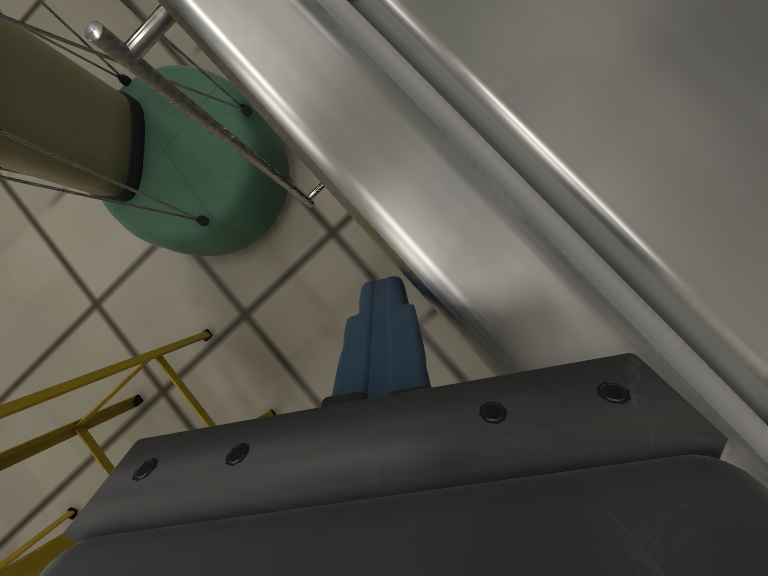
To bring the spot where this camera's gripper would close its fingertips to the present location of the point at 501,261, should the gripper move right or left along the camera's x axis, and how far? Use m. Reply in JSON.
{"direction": "right", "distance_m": 0.043}

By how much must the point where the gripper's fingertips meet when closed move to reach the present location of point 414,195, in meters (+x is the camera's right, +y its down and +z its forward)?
(0.011, -0.040, -0.034)

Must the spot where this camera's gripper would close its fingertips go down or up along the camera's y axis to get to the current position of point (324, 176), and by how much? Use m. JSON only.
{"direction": "up", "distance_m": 0.050}

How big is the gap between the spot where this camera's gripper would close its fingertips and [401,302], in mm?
29

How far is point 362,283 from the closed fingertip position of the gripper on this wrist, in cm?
83.1

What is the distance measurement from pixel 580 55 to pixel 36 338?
5.616 feet

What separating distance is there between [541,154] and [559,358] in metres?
0.074

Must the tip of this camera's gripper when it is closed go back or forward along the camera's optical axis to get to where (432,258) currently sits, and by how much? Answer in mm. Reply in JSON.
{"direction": "back", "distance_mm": 35}

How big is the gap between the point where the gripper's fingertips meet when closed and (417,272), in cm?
3.6

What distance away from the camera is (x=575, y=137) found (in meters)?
0.108

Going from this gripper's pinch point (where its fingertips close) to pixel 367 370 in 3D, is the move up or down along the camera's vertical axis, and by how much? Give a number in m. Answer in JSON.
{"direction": "down", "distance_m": 0.021}

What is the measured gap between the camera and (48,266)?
1.128m

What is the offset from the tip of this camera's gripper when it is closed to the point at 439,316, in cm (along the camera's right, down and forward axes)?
(17.1, 8.4, 79.7)

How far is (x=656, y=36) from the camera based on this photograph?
10.5 centimetres

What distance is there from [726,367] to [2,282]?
73.69 inches

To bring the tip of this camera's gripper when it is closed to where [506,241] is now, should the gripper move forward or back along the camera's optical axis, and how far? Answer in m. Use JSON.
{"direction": "back", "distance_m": 0.039}

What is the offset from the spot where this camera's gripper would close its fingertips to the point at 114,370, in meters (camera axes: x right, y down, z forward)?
(-0.627, 0.188, 0.561)

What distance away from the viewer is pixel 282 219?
1018 millimetres

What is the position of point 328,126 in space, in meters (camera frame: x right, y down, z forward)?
(-0.022, -0.065, 0.123)

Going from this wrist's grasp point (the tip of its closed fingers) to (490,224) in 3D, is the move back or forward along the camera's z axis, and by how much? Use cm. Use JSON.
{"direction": "back", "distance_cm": 3.8}
